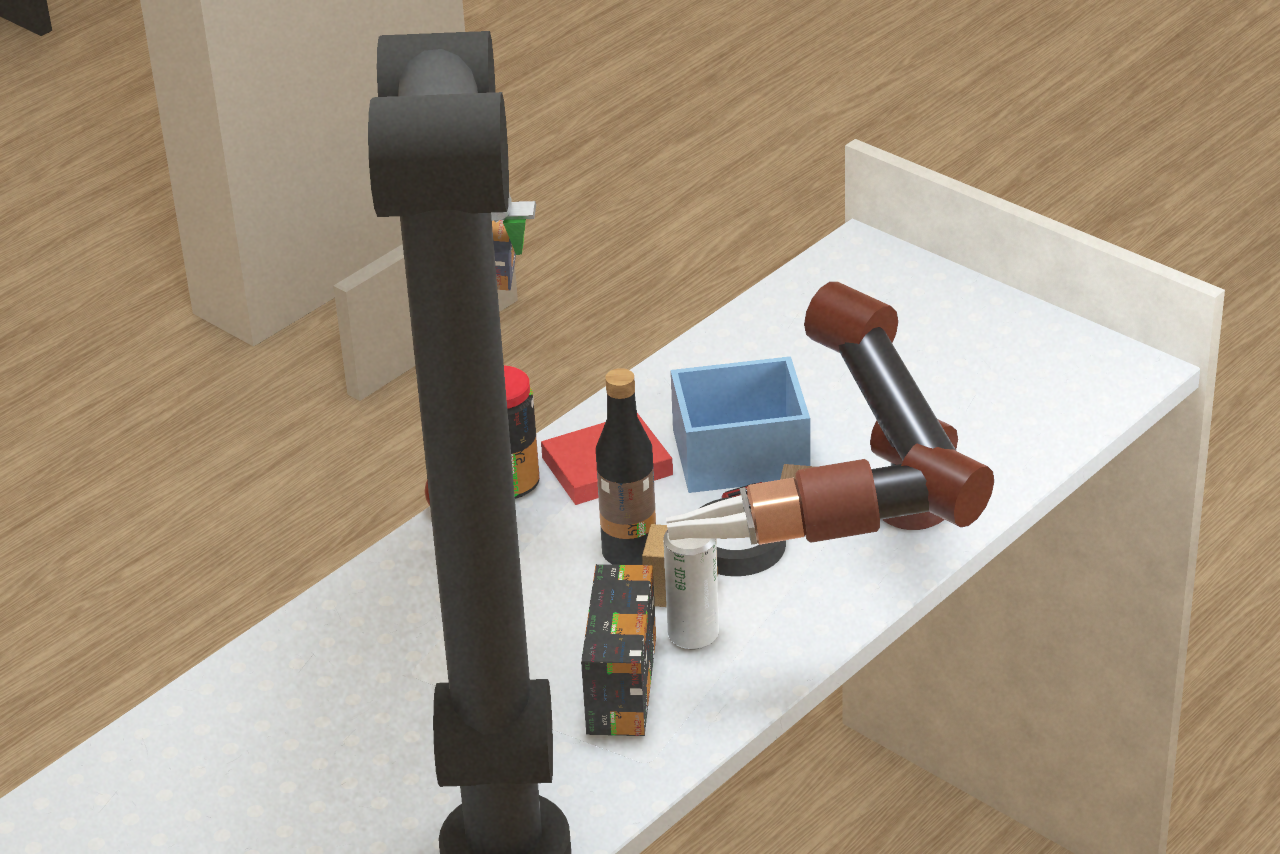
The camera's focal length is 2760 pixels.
Prompt: Tell me the distance from the viewpoint to the bottle at 624,475.
Response: About 2.88 m.

Prompt: Tell me the distance from the viewpoint to the bin at 739,422.
Response: About 3.02 m.

Prompt: Tell me the distance from the viewpoint to the can at 691,591.
Response: About 2.80 m.

Prompt: Tell me the distance from the viewpoint to the box at 619,650.
Response: About 2.70 m.

Prompt: Tell me the distance from the viewpoint to the spot at pixel 768,393.
Response: About 3.13 m.

Prompt: Tell me the distance from the viewpoint to the spot at pixel 738,457.
Response: About 3.04 m.

